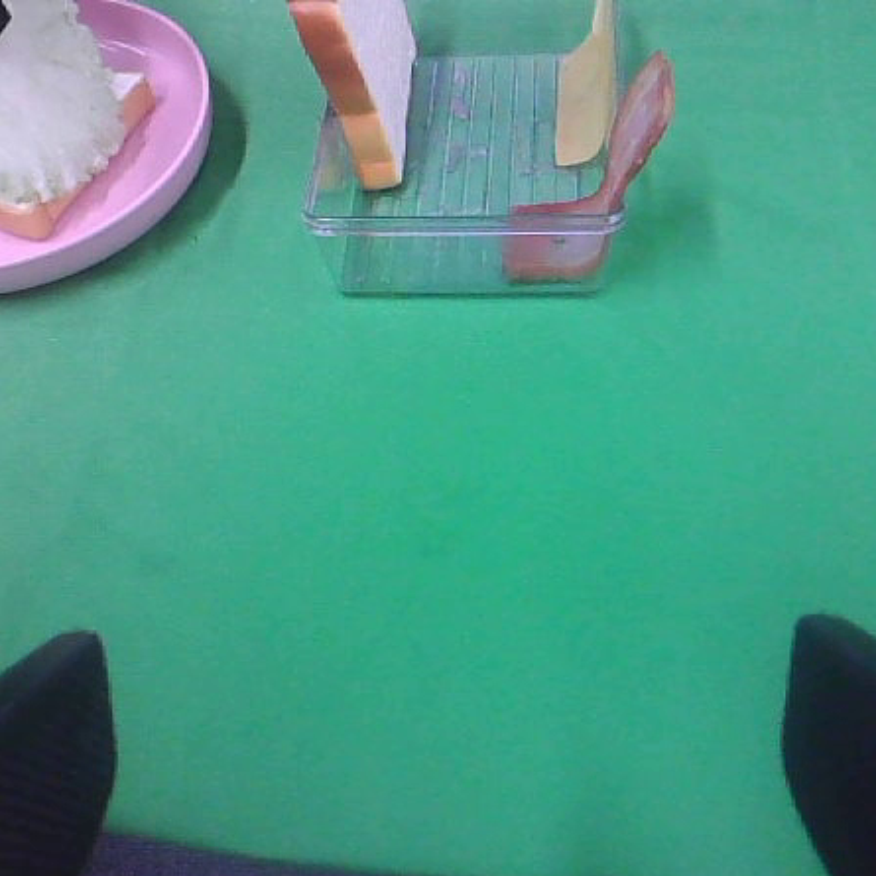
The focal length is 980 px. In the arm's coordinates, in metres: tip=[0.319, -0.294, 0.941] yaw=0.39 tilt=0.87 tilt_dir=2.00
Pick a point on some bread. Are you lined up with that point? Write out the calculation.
Bread: pixel (357, 40)
Going straight down, the gripper lands at: (451, 867)
Offset right in the picture ≈ -0.037 m
Offset up in the picture ≈ 0.318 m
Picture right, in the arm's axes = (cos(yaw), sin(yaw)) = (cos(0.39), sin(0.39)) = (0.925, 0.380)
Picture up, in the arm's axes = (-sin(yaw), cos(yaw)) = (-0.380, 0.925)
Move = offset right × picture right + offset up × picture up = -0.037 × (0.925, 0.380) + 0.318 × (-0.380, 0.925) = (-0.155, 0.280) m
Target = tip + move = (0.319, -0.294) + (-0.155, 0.280) = (0.164, -0.014) m
Length of the move = √((-0.155)² + 0.280²) = 0.320 m
Lined up (within 0.02 m)? 0.320 ≥ 0.02, so no
